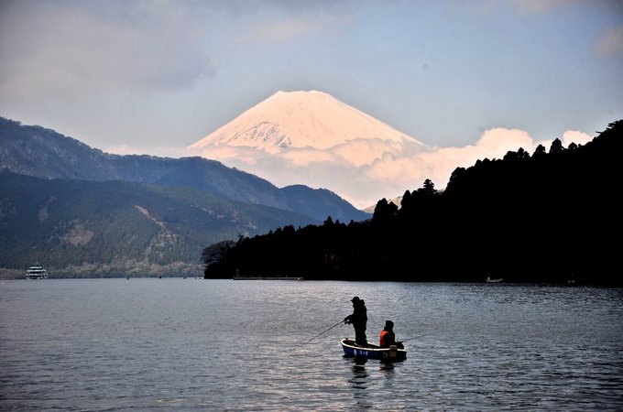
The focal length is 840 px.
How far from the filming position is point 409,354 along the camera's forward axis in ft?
228

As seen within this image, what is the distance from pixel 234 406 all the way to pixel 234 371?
1382 cm

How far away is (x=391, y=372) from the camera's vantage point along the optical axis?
59.5 m

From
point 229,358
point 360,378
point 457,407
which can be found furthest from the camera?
point 229,358

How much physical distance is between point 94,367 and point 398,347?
22973 mm

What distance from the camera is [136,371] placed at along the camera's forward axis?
61062mm

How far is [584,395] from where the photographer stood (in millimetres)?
49219

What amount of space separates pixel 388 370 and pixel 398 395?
10270mm

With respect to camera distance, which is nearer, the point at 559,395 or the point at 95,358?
the point at 559,395

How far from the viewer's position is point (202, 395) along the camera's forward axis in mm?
50438

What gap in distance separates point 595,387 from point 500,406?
9278mm

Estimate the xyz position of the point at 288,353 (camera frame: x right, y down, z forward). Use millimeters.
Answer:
(-2002, 12677, 71625)

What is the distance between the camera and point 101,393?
169 feet

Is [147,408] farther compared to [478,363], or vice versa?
[478,363]

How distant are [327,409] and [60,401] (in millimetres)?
15976

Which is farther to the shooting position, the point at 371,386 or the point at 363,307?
the point at 363,307

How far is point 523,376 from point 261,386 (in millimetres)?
17786

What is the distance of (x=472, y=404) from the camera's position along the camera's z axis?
153 feet

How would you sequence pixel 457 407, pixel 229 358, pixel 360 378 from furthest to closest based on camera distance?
1. pixel 229 358
2. pixel 360 378
3. pixel 457 407

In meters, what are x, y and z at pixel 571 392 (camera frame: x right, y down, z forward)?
(15.57, 11.18, 50.12)

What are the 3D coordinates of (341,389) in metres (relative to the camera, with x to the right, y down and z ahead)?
(1.85, 11.42, 51.97)

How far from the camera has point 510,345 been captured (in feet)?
249

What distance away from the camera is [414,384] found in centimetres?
5366
